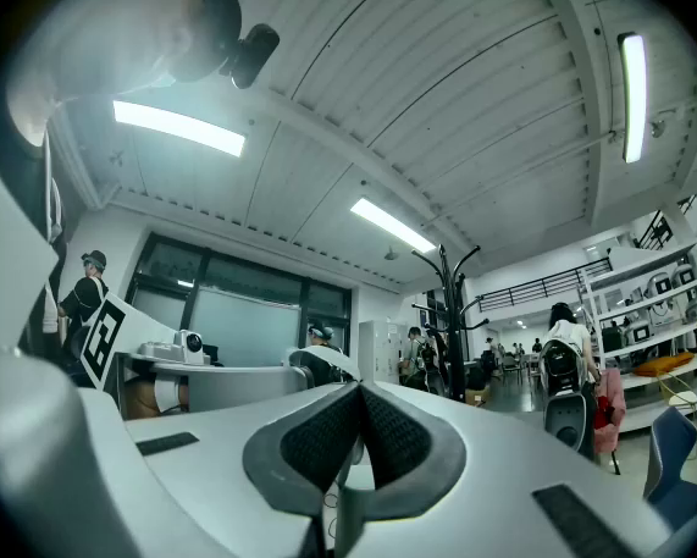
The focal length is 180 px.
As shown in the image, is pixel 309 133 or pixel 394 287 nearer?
pixel 309 133

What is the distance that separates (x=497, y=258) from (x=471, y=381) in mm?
2415

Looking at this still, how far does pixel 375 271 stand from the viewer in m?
3.75

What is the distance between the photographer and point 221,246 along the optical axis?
254.4cm

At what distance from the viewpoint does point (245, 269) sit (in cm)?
288.4

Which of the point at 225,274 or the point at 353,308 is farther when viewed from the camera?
the point at 353,308

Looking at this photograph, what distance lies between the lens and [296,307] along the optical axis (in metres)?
3.17

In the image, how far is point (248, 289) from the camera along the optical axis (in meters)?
2.82

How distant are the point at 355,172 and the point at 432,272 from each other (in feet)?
8.77

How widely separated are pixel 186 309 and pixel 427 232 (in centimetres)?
357.0

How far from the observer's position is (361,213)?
1.70m

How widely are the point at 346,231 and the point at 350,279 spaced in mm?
1142

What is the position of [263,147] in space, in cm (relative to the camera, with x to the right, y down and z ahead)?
(-78.7, -121.0, 142.8)

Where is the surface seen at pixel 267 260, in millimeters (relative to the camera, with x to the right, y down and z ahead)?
(-1334, -310, 2937)

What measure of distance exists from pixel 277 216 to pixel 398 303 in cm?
314.3

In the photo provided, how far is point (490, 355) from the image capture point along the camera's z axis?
5050 mm

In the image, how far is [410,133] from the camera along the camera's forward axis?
1.27m

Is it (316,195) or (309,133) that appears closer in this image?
(309,133)

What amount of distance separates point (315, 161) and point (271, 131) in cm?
48.1

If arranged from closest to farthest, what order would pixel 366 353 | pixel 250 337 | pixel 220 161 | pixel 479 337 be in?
pixel 220 161, pixel 250 337, pixel 366 353, pixel 479 337

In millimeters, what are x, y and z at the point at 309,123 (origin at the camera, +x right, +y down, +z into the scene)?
(-299, -1149, 1143)

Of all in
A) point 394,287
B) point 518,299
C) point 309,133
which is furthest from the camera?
point 518,299

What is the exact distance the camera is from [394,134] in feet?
4.28
